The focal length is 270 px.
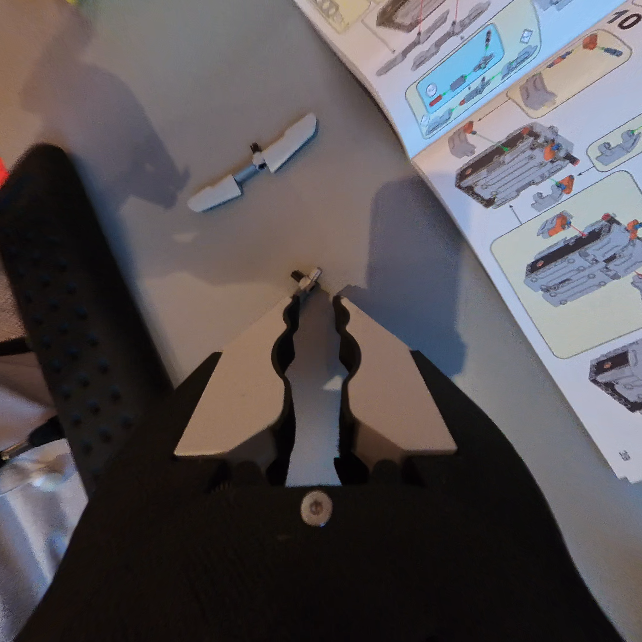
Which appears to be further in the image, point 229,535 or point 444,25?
point 444,25

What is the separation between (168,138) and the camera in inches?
7.87

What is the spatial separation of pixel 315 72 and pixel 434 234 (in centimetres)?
12.5

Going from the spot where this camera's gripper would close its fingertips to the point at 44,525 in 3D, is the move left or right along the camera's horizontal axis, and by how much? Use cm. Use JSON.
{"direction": "left", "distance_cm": 20.2}

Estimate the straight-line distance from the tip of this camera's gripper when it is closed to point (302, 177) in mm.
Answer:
78

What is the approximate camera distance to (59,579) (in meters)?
0.045

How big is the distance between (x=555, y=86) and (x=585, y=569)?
22.4 centimetres

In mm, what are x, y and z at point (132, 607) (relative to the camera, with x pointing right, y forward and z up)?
(-28, 40, -42)

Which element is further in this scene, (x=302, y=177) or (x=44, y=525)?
(x=44, y=525)

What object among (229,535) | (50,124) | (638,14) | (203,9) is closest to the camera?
(229,535)

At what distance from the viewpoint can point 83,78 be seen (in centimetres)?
22.6

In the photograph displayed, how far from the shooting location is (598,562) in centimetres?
12.6

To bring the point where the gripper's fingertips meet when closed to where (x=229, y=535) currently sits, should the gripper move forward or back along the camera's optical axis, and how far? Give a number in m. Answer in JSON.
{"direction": "back", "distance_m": 0.106}

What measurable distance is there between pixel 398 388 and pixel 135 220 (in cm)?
23.6

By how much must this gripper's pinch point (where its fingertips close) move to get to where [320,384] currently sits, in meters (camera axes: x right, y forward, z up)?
(0.001, 0.013, -0.052)

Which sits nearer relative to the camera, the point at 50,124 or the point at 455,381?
the point at 455,381

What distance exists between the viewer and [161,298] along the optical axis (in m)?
0.204

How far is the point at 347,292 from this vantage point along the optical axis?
0.527ft

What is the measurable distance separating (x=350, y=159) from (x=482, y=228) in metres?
0.084

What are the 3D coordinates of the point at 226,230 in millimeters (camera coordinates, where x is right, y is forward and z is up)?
(-65, 186, 62)

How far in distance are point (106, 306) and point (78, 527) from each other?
0.627 feet

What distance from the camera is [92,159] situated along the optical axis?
225mm

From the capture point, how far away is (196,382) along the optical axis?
83mm

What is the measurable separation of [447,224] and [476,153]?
3.3cm

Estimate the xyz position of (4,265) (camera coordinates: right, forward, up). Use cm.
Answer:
(-27.1, 23.0, 4.8)

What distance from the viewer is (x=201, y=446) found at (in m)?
0.065

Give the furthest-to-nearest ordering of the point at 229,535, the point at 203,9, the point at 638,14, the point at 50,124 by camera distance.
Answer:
the point at 50,124 > the point at 203,9 > the point at 638,14 > the point at 229,535
